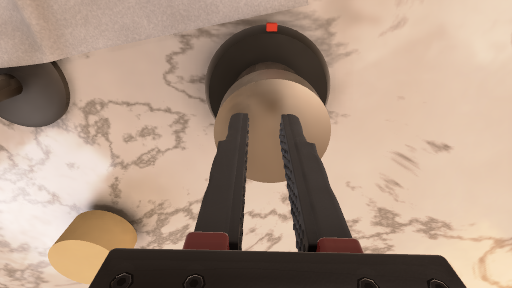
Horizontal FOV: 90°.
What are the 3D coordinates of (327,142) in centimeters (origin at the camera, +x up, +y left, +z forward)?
(0.1, -5.7, 20.5)

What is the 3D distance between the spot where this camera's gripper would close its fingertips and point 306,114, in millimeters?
43

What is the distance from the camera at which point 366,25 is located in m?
0.279

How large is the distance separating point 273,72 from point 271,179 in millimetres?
90

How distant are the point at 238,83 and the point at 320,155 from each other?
0.088m

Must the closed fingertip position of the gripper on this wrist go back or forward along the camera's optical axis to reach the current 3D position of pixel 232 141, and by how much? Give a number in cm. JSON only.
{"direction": "back", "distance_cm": 3.9}

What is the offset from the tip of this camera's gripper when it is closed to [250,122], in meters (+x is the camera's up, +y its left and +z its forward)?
(0.004, 0.010, 0.029)

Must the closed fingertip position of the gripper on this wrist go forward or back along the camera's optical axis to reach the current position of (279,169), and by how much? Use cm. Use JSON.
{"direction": "forward", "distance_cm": 5.1}

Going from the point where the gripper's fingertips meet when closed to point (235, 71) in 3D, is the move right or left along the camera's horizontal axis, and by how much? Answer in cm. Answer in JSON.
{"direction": "left", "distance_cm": 2.7}

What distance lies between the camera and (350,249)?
0.073 m

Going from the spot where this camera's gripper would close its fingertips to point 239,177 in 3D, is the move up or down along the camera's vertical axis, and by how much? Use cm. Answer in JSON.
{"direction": "down", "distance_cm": 2.6}

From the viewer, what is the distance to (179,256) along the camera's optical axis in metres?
0.060

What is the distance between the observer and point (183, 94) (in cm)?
31.9

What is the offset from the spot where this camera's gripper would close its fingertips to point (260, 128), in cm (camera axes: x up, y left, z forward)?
(0.0, 0.2, 3.1)

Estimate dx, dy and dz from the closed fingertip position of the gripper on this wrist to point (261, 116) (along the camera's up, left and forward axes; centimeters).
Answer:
(0.9, 0.1, 2.6)

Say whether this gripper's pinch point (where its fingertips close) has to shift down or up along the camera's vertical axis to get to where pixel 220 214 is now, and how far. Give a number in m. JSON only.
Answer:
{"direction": "down", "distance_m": 0.035}

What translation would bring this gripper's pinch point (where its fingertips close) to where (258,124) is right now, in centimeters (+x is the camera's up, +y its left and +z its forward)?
(0.3, 0.3, 3.0)

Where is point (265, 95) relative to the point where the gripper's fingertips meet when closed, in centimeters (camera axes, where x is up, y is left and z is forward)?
(2.3, -0.1, 1.8)

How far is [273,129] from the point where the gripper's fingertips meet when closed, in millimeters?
33

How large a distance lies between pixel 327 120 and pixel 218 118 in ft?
0.272
